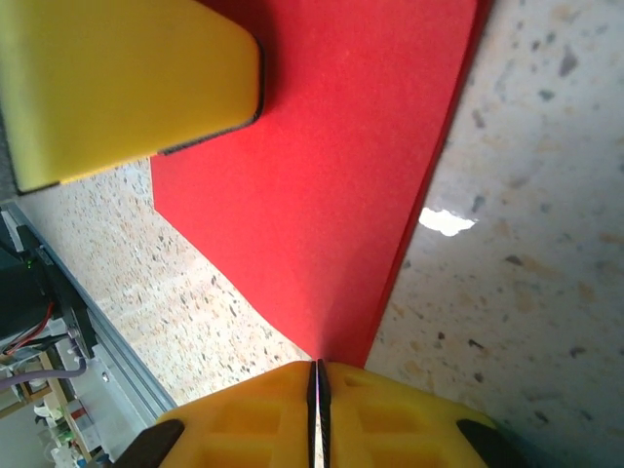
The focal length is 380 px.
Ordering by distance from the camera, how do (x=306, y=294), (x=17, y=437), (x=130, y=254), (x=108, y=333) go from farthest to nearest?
(x=17, y=437) → (x=108, y=333) → (x=130, y=254) → (x=306, y=294)

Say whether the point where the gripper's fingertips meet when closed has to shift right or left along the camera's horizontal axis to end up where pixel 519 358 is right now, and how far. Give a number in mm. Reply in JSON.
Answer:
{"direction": "right", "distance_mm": 29}

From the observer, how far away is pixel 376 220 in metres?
0.065

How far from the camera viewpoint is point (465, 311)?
0.197ft

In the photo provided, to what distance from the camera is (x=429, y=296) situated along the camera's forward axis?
0.211 ft

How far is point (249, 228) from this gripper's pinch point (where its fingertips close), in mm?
41

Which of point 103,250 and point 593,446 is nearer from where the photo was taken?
point 593,446

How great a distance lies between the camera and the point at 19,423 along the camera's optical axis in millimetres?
2296

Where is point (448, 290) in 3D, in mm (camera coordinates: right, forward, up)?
(22, 61, -8)

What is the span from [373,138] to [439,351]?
0.038 metres

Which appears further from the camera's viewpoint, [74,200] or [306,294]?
[74,200]

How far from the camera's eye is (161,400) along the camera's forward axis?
0.783 ft

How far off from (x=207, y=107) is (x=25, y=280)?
40.2cm

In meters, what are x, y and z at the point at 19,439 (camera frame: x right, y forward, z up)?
(-1.770, 2.276, -1.211)

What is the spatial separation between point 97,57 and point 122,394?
341 mm

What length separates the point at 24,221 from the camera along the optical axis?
448mm

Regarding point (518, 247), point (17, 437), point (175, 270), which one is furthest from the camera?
point (17, 437)

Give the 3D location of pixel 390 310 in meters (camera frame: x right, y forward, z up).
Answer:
(0.014, 0.072, -0.014)

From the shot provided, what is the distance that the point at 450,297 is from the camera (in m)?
0.061

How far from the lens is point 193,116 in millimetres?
62

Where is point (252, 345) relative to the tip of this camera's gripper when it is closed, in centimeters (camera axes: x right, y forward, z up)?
(-2.1, 2.6, 0.1)

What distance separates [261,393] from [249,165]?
0.158 feet

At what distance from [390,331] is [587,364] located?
3.2cm

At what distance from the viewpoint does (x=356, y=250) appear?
0.071 m

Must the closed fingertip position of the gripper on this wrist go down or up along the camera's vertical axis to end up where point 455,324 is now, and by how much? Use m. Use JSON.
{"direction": "up", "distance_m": 0.020}

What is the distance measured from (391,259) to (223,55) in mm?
44

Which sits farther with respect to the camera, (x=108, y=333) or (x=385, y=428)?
(x=108, y=333)
